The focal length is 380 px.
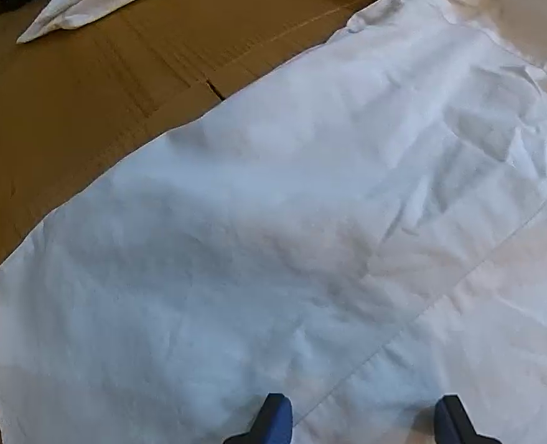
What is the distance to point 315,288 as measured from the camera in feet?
0.432

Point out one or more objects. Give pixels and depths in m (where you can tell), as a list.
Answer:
- round wooden counter [68,95]: 0.151 m
- white cotton shirt [391,213]

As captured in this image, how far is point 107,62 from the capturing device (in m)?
0.156

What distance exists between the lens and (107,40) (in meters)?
0.162

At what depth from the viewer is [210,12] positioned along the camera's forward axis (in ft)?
0.519

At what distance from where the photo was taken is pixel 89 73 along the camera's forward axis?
15.5cm
